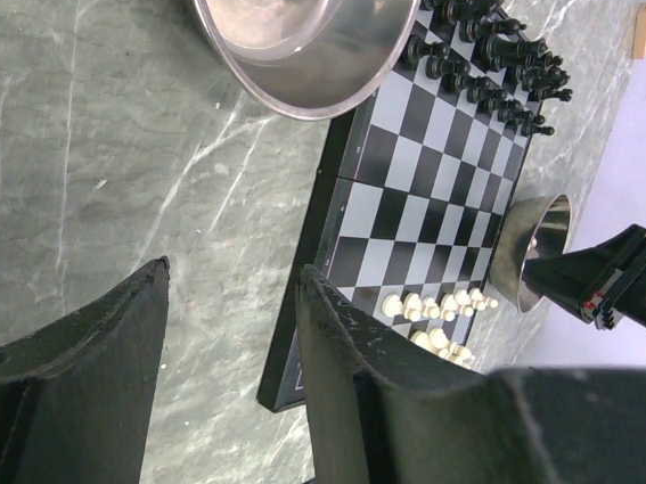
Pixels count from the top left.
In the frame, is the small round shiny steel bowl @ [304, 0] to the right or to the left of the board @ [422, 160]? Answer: left
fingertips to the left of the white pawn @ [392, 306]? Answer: Yes.
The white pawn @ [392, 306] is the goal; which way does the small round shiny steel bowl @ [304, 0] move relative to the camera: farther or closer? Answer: farther
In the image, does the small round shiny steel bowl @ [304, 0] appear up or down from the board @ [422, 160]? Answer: up
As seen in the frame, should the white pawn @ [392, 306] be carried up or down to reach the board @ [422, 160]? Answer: up
